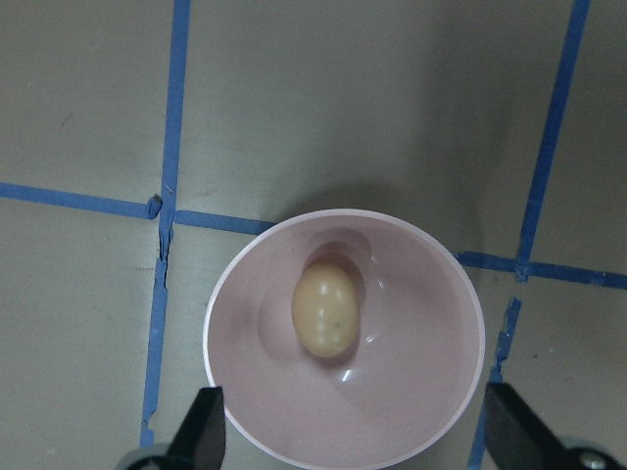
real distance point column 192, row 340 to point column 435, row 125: 21.4 centimeters
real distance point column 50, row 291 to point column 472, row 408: 30.2 centimeters
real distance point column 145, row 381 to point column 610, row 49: 37.0 centimeters
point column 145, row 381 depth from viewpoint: 31.6 centimeters
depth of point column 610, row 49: 27.3 centimeters
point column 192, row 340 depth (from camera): 31.0 centimeters
